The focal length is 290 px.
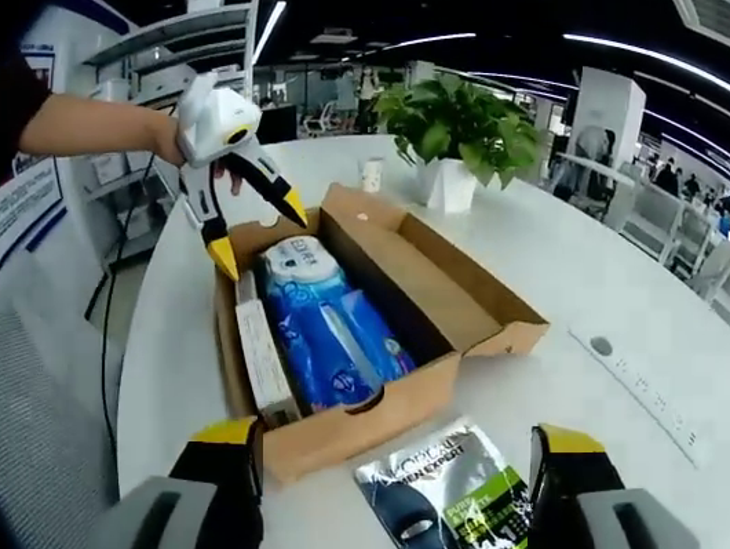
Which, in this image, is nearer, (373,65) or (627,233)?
(627,233)

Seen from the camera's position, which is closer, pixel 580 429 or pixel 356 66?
pixel 580 429

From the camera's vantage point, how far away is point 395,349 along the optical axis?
0.778 ft

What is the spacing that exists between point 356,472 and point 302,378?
0.296 feet

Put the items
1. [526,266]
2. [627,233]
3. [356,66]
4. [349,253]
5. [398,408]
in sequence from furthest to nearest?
[356,66] > [627,233] > [526,266] > [349,253] > [398,408]

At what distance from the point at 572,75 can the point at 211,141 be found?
21.393 feet

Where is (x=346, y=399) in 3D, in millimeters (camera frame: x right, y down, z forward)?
(-15, 90, 196)

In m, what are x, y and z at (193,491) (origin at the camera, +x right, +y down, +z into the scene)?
(-0.049, 0.057, 0.052)

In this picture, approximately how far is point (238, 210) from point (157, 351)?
42.3 cm

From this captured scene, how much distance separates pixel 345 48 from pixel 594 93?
5.11 m

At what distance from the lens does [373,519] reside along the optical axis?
16.2cm

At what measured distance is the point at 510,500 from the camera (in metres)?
0.16

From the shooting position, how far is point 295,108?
239.2 cm

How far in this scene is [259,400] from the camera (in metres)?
0.18

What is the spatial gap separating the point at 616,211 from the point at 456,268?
8.687ft

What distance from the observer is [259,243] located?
14.89 inches

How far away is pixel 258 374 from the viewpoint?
0.20 meters

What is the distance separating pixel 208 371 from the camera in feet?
0.89

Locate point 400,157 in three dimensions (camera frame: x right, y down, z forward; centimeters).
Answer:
(13.2, -46.8, 109.4)

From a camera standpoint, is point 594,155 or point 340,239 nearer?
point 340,239

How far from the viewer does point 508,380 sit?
26.7 centimetres

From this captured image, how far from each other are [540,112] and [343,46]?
4480 mm

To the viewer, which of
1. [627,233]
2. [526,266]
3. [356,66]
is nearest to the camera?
[526,266]
